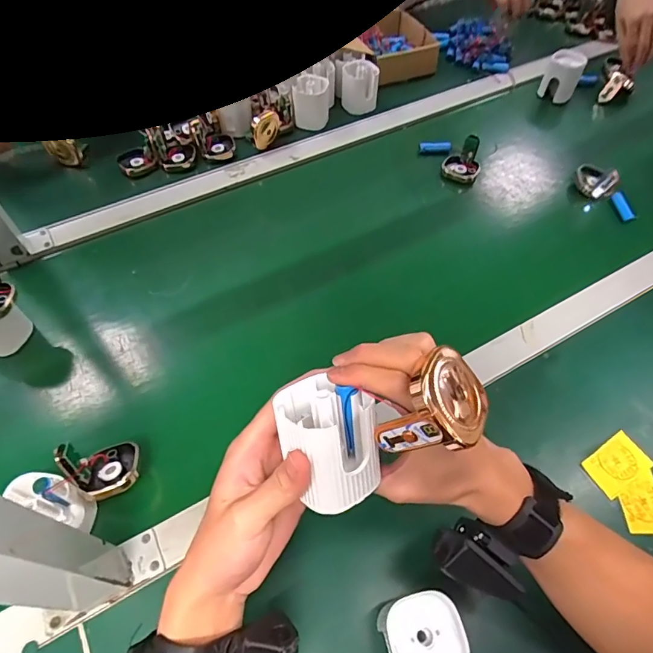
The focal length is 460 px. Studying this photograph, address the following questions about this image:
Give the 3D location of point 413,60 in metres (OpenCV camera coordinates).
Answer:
(0.159, -0.489, 0.845)

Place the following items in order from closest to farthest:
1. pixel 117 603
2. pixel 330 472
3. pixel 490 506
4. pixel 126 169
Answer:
pixel 330 472, pixel 490 506, pixel 117 603, pixel 126 169

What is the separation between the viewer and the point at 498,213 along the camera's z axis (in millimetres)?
755

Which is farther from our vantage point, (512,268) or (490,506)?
(512,268)

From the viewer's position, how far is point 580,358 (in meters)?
0.54

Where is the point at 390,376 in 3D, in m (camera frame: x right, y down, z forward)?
(0.037, 0.029, 0.265)

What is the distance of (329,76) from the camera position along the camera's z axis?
2.607 ft

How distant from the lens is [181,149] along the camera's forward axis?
2.380ft

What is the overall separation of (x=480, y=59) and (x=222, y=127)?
0.54 meters

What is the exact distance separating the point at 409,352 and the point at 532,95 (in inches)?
32.23

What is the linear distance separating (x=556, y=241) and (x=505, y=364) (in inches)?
12.46

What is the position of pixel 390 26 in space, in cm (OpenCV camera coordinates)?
(13.4, -63.3, 96.9)

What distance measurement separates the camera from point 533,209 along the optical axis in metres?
0.73

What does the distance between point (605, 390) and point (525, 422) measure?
0.10 metres

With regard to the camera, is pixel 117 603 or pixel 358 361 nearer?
pixel 358 361

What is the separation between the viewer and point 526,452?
484mm

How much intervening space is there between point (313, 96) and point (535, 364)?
53.4cm

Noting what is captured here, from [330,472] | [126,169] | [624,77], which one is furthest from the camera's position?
[624,77]

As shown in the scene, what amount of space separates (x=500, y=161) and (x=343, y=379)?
2.150 feet

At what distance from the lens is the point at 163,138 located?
2.386 ft

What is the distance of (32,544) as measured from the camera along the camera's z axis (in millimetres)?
270

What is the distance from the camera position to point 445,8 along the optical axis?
3.832ft

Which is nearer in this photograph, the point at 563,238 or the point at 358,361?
the point at 358,361
